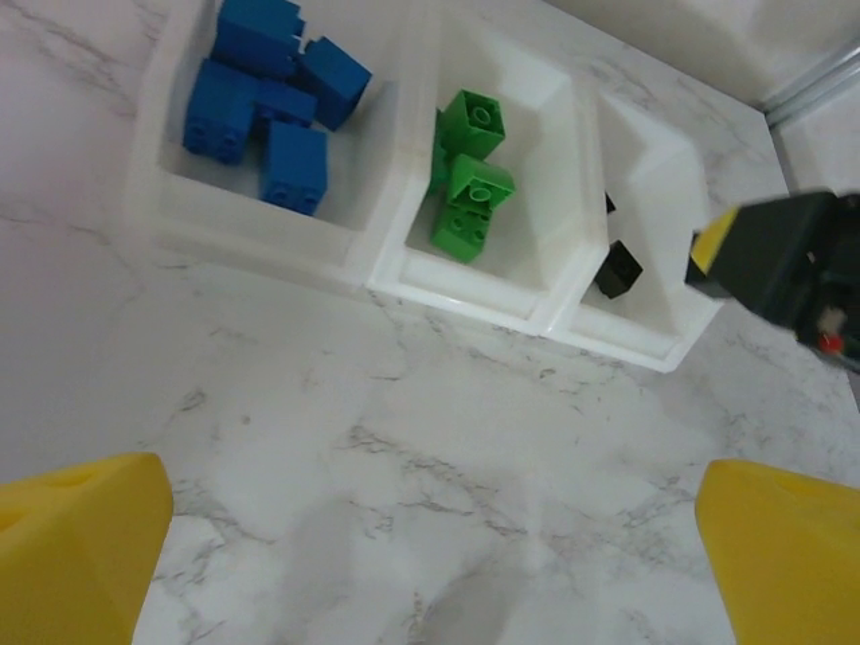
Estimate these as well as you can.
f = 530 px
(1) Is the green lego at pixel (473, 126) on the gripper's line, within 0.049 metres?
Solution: yes
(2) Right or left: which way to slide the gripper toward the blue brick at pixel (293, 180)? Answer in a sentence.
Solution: Aligning the TCP with the blue brick at pixel (293, 180) requires a shift to the left.
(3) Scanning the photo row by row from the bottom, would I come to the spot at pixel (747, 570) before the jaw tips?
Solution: Yes.
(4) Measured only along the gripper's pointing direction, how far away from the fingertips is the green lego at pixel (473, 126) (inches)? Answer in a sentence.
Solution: The gripper's remaining advance to be level with the green lego at pixel (473, 126) is 12.1 inches.
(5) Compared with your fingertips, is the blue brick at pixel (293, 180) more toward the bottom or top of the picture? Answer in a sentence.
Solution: The blue brick at pixel (293, 180) is nearer the top of the picture than the fingertips.
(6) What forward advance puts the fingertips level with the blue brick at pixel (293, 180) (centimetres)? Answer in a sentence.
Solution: The approach-axis offset between the TCP and the blue brick at pixel (293, 180) is 21.3 centimetres.
